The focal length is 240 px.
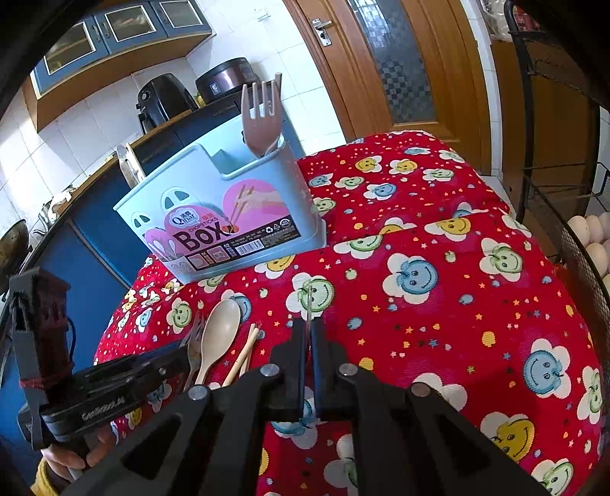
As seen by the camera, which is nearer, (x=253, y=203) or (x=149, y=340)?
(x=253, y=203)

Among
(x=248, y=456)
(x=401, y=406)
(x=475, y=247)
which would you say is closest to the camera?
(x=248, y=456)

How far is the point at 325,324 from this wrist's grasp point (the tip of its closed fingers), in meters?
0.03

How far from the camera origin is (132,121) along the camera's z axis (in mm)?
804

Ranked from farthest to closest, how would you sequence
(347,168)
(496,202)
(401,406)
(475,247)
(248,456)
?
1. (347,168)
2. (496,202)
3. (475,247)
4. (401,406)
5. (248,456)

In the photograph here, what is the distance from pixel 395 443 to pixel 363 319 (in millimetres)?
102

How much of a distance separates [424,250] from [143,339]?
307 mm

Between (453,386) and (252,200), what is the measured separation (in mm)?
185

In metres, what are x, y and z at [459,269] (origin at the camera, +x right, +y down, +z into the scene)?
(0.105, 0.003, 0.135)

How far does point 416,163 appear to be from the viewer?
0.838 feet

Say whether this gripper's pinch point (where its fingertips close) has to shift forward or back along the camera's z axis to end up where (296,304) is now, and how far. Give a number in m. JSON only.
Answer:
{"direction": "forward", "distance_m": 0.045}

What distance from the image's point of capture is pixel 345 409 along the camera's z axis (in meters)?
0.07

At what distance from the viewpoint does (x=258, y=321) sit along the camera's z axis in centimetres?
18.1

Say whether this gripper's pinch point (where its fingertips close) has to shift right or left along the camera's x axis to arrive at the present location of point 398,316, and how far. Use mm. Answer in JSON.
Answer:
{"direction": "right", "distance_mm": 57}

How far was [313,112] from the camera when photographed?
1156 millimetres

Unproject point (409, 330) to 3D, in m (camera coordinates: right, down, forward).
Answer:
(0.062, 0.039, 0.126)

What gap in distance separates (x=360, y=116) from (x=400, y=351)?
1.32m

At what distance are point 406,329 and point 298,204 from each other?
12.6 centimetres

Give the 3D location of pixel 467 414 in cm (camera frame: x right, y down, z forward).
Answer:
(8.0, 7.4, 7.7)

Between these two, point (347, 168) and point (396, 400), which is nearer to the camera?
point (396, 400)

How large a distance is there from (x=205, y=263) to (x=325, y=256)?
125 millimetres

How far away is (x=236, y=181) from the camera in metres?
0.16

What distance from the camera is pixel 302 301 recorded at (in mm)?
173

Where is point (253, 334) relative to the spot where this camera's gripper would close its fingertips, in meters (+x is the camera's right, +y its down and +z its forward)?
(-0.041, 0.017, 0.042)

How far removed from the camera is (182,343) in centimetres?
18.2

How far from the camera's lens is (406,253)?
6.20 inches

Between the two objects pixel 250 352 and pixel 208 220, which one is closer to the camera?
pixel 250 352
